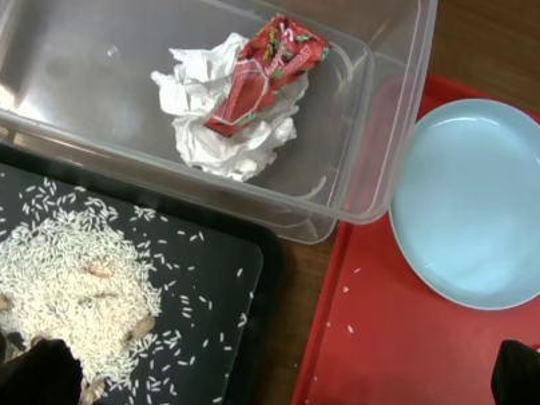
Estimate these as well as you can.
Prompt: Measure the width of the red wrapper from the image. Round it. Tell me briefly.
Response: roughly 4 centimetres

